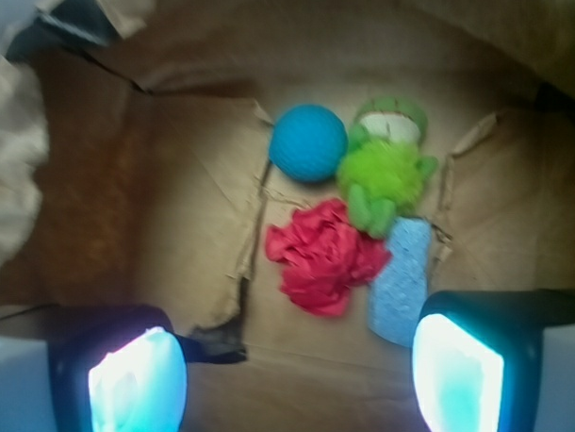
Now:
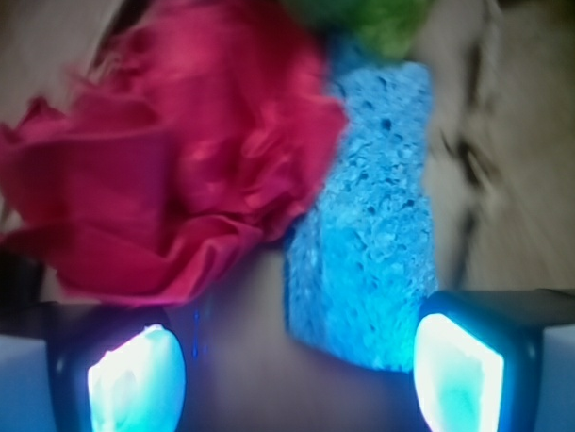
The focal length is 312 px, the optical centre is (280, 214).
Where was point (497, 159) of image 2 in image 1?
[452, 230]
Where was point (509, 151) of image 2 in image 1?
[459, 225]
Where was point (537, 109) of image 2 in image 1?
[478, 200]
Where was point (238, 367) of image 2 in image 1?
[334, 324]
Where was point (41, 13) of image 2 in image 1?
[216, 160]
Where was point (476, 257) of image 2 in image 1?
[438, 277]
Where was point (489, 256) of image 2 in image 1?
[445, 276]
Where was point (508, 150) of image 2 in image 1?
[459, 224]
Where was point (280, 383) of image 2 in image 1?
[352, 330]
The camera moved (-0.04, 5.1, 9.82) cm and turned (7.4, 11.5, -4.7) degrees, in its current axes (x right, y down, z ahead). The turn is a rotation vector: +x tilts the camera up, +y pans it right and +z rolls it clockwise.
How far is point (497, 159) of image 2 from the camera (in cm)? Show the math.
Match in image 1: (452, 230)
Lens distortion: too large to triangulate
Depth by eye: about 7.8 cm
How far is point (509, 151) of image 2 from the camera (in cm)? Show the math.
Match in image 1: (459, 225)
Lens distortion: too large to triangulate
Depth by eye: about 7.8 cm
